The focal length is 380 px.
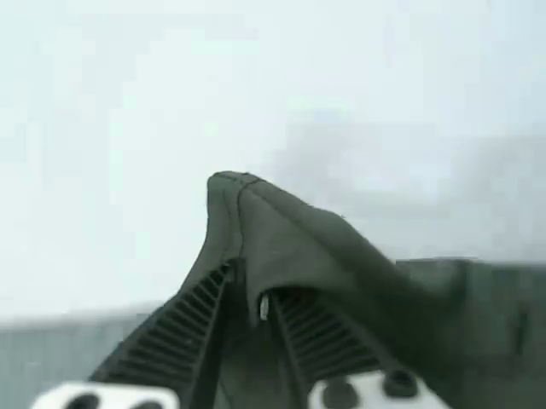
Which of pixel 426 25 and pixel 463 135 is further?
pixel 463 135

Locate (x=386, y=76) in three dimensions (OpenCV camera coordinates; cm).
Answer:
(9.1, -10.2, 30.5)

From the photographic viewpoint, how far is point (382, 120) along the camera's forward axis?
32.1 centimetres

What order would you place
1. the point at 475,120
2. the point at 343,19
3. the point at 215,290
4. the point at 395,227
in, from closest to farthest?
the point at 215,290 → the point at 343,19 → the point at 475,120 → the point at 395,227

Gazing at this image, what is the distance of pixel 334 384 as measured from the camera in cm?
7.6

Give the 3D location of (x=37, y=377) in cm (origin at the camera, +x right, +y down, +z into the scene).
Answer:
(-22.3, 16.4, 36.6)

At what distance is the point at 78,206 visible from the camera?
0.36 meters

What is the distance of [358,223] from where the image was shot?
0.38 m

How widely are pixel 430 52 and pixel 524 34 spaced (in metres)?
0.07

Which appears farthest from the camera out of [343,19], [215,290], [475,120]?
[475,120]

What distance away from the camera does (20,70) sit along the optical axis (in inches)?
11.74

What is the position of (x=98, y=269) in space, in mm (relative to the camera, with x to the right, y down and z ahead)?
(-175, 66, 393)

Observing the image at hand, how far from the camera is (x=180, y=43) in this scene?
291 millimetres

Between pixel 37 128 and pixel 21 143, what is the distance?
2.1cm

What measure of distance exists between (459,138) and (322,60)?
5.48 inches

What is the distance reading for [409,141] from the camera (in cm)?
33.2

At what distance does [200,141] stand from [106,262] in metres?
0.17

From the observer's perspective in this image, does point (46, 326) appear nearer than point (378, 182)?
No

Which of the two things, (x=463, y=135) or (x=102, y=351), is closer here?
(x=463, y=135)

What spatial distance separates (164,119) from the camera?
0.32 m

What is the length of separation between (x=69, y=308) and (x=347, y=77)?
362mm

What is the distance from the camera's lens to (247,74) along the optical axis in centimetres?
30.1

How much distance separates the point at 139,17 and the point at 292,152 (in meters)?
0.16
